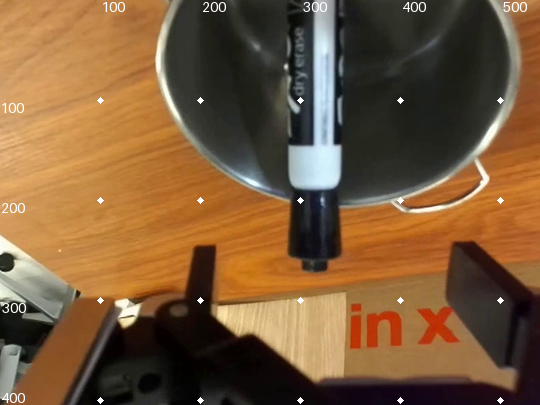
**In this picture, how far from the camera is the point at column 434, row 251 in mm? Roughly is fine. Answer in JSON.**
{"answer_mm": 301}

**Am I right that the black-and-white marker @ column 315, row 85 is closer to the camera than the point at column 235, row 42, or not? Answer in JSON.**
{"answer": true}

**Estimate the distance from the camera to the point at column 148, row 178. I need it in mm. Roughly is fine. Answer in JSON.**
{"answer_mm": 291}

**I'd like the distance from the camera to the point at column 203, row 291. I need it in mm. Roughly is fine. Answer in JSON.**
{"answer_mm": 128}

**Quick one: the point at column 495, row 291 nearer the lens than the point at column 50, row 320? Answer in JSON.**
{"answer": true}

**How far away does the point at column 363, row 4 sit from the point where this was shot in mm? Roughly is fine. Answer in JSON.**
{"answer_mm": 188}

